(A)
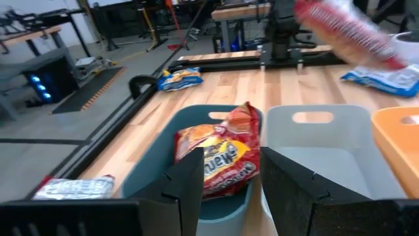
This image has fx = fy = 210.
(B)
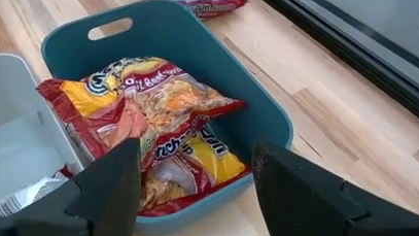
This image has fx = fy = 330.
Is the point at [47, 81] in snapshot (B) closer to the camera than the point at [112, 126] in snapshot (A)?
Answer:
Yes.
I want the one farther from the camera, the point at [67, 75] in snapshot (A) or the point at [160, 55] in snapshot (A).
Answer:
The point at [160, 55] in snapshot (A).
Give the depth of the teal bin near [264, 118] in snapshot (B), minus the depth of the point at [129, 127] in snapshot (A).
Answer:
-21.6cm.
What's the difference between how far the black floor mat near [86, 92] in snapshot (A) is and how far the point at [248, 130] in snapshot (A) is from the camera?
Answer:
Roughly 278.6cm.
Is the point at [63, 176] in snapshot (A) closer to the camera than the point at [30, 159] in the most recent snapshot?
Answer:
No.
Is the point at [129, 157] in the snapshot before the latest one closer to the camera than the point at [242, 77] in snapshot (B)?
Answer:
No.
